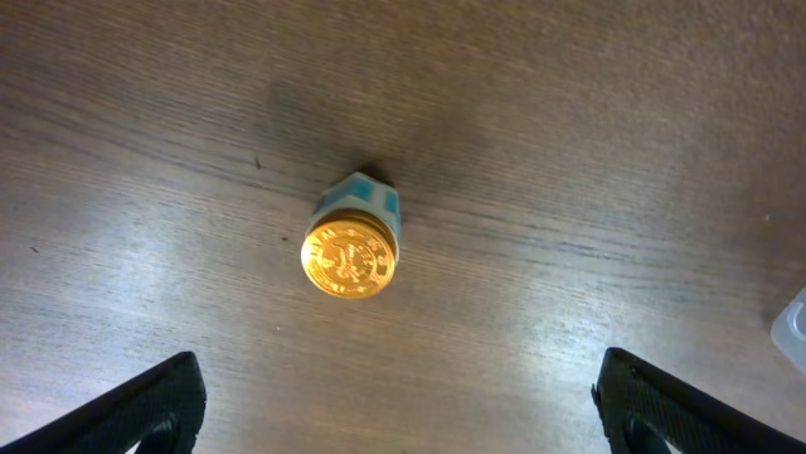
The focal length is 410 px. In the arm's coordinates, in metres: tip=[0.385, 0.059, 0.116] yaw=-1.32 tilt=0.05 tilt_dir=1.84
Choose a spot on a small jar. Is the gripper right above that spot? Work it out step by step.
Small jar: at (350, 246)
Where the gripper would land: (414, 184)
Offset right in the picture ~ -0.024 m
Offset up in the picture ~ -0.008 m
Picture right, in the arm's axes = (cos(yaw), sin(yaw)) = (cos(-1.32), sin(-1.32)) = (0.248, -0.969)
Picture up, in the arm's axes = (-sin(yaw), cos(yaw)) = (0.969, 0.248)
Move = offset right * picture right + offset up * picture up = -0.024 * (0.248, -0.969) + (-0.008) * (0.969, 0.248) = (-0.014, 0.021) m
Target = tip + move = (0.385, 0.059) + (-0.014, 0.021) = (0.371, 0.080) m
Length of the move = sqrt((-0.014)**2 + 0.021**2) = 0.025 m
Lined up (within 0.02 m)? 0.025 >= 0.02, so no
